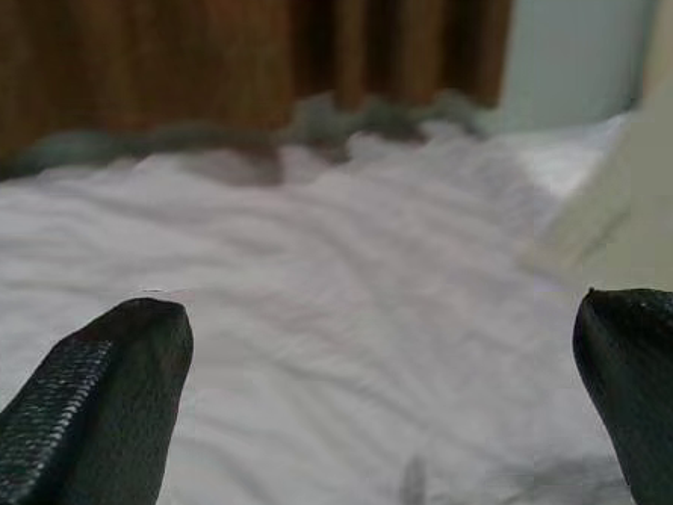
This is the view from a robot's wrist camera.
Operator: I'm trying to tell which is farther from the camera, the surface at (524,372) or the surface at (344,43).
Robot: The surface at (344,43)
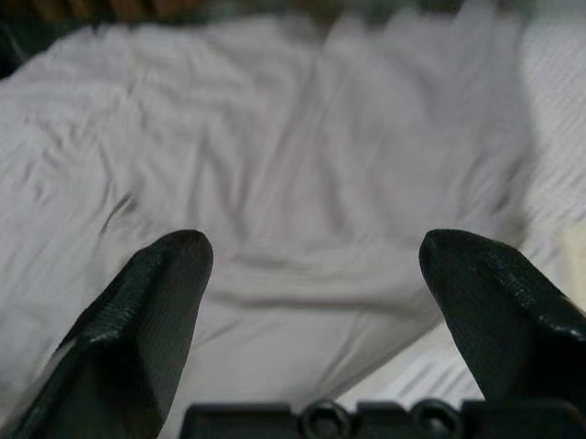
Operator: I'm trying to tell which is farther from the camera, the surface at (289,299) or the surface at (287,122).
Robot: The surface at (287,122)
